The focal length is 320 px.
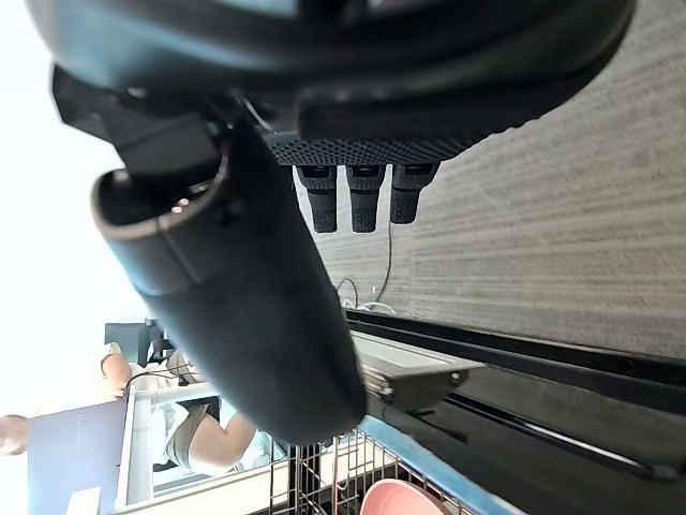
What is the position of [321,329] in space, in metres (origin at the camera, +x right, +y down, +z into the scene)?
(-0.005, 0.013, 0.060)

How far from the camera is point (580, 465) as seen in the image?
0.314ft

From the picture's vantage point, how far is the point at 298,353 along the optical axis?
5.9cm

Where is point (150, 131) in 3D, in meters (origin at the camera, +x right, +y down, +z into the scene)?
(-0.028, -0.019, 0.046)

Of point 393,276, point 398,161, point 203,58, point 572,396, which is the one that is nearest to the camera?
point 203,58

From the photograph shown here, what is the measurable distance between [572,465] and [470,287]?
665mm

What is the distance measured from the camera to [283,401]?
0.062 metres

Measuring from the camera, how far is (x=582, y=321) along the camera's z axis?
565 millimetres

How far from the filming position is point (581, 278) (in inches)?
22.26

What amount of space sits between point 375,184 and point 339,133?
8.6 cm

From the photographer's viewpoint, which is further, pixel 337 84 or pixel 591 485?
pixel 591 485

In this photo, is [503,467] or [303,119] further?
[503,467]

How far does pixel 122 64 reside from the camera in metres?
0.043

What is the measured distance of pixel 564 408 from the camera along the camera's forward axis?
144mm

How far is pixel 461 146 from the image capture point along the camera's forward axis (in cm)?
7.1

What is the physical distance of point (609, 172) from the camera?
0.533m

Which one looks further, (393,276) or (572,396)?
(393,276)

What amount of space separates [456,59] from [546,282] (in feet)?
2.189

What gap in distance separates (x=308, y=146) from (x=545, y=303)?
26.10 inches

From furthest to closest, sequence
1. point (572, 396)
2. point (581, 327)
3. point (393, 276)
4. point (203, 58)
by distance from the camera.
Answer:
point (393, 276) → point (581, 327) → point (572, 396) → point (203, 58)

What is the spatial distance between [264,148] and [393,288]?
88.6 centimetres

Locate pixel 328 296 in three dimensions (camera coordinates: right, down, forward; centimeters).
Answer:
(-0.4, 0.7, 6.2)
